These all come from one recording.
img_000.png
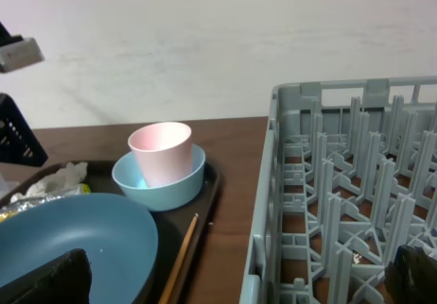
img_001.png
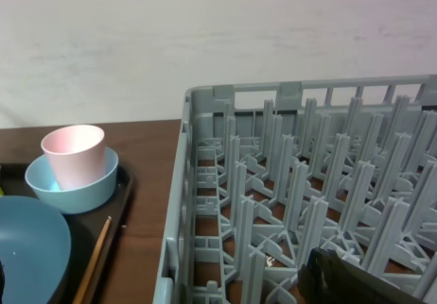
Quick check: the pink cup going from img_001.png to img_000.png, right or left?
right
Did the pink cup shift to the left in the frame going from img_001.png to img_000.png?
no
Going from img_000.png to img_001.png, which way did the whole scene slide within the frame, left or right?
left
